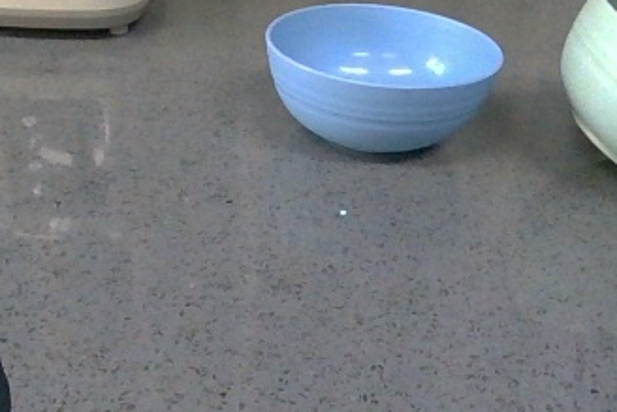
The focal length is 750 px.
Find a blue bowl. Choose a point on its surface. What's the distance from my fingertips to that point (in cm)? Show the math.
Where the fingertips would meet: at (310, 384), depth ≈ 10.2 cm
Blue bowl: at (401, 63), depth ≈ 48.2 cm
Ahead = object depth − fingertip depth = 48.2 − 10.2 = 38.0 cm
Right of the fingertips ≈ 9.2 cm
Down from the fingertips ≈ -12.6 cm
Total distance = √(ahead² + right² + down²) = √(38.0² + 9.2² + (-12.6)²) = 41.1 cm
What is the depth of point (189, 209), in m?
0.373
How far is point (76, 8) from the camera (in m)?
0.549
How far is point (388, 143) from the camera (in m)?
0.401
